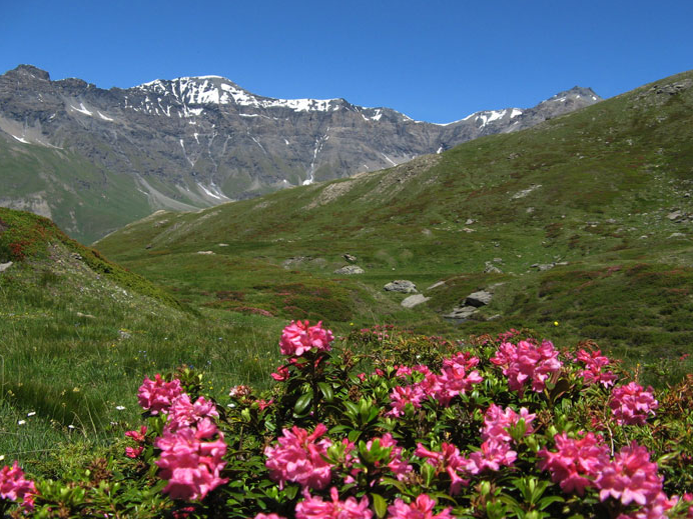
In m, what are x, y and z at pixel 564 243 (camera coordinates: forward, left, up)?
(59.66, -32.73, 2.37)

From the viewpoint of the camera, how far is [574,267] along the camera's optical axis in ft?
129

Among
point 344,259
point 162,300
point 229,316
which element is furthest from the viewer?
point 344,259

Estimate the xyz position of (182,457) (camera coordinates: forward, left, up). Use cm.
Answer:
(194, 79, -96)

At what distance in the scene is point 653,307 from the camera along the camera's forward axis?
79.7 feet

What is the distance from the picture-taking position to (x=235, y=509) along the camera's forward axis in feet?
7.59

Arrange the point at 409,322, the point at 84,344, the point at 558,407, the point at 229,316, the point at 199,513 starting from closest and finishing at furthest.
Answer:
the point at 199,513
the point at 558,407
the point at 84,344
the point at 229,316
the point at 409,322

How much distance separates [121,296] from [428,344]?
15.7 meters

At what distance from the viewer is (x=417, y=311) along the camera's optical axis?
1495 inches

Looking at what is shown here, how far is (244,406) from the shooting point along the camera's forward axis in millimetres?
3251

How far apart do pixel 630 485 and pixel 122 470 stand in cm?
364

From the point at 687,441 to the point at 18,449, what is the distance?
587cm

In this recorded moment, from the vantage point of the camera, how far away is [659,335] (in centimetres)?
2034

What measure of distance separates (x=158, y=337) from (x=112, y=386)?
4.66m

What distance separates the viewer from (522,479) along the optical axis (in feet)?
6.73

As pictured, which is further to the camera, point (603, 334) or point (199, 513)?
point (603, 334)

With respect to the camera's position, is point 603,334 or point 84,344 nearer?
point 84,344

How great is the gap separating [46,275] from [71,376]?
38.7ft

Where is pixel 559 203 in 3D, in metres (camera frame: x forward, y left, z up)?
(77.29, -41.42, 10.86)

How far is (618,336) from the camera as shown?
21916mm

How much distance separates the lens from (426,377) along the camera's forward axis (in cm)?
352

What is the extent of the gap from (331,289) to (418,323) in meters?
11.1
